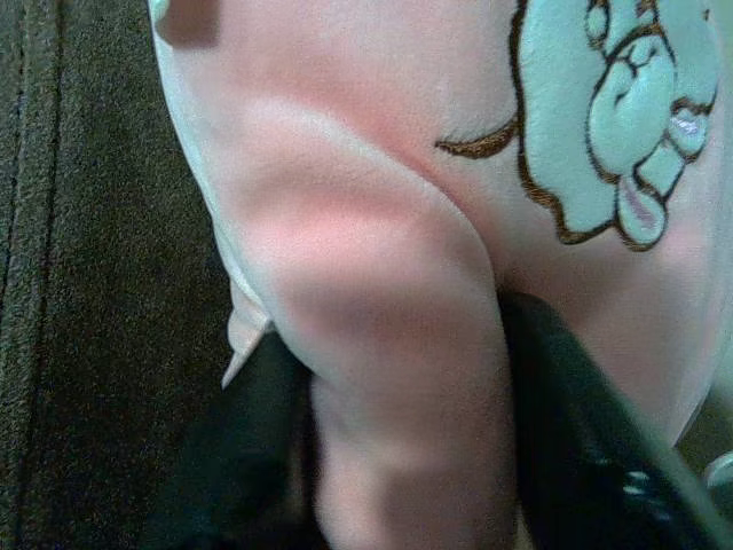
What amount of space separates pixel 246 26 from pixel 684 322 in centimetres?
11.2

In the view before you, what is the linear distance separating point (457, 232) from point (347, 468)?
0.127ft

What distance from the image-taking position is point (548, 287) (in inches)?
3.70

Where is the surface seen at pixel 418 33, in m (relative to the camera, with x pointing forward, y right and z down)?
(0.072, 0.007, -0.037)

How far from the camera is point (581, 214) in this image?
0.092 m

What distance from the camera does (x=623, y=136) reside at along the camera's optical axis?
0.094 metres

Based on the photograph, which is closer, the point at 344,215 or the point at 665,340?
the point at 344,215

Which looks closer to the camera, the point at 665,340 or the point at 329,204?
the point at 329,204

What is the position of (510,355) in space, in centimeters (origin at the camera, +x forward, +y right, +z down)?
(7.5, 2.2, 1.3)

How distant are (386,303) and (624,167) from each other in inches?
2.50

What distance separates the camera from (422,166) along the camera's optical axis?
75 millimetres

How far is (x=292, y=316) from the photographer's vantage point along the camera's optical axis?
69 mm

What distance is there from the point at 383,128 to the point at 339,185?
12mm

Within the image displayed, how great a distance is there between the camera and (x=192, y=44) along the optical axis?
7.2 cm

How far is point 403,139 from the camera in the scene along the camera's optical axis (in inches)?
2.90

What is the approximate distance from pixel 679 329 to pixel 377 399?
0.276 feet

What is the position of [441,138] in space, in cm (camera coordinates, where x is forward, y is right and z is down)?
(7.5, 1.1, -2.2)

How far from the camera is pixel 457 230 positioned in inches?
2.84

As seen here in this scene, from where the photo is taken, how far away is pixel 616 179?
9.5cm

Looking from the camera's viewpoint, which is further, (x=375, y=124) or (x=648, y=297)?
(x=648, y=297)
